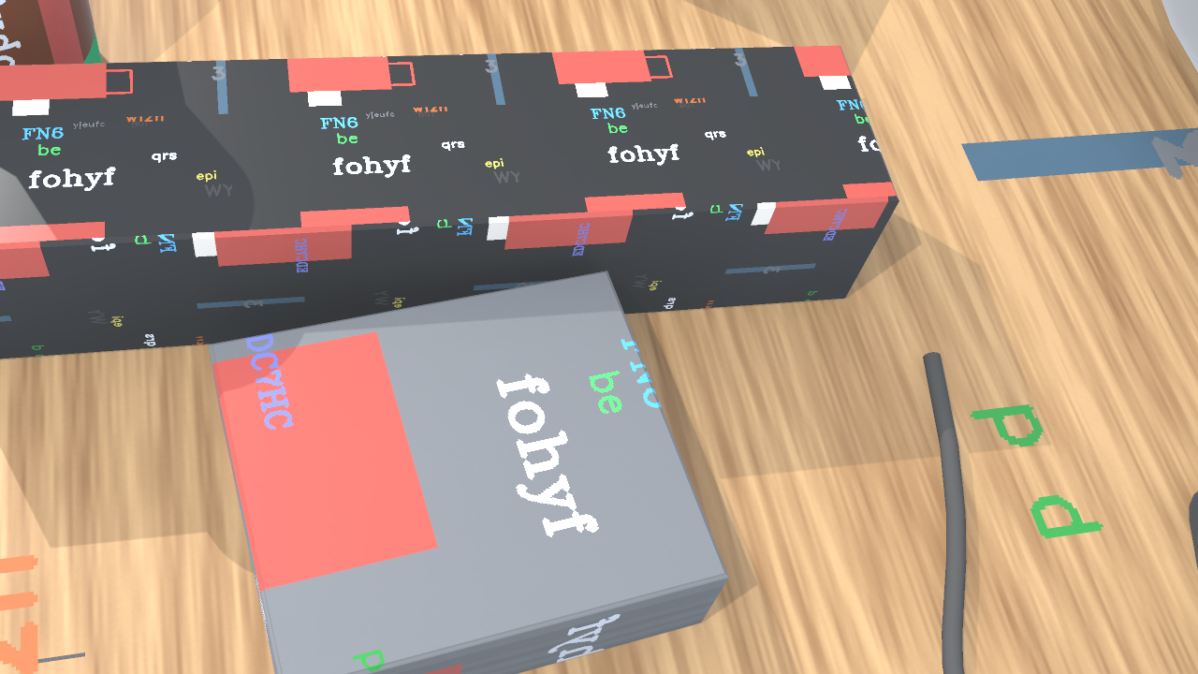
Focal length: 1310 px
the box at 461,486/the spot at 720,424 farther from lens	The spot at 720,424.
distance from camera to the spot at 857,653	26 centimetres.
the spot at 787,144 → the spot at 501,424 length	9 centimetres.
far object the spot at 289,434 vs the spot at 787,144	The spot at 787,144.
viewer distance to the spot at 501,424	25 centimetres.
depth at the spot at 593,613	23 centimetres.
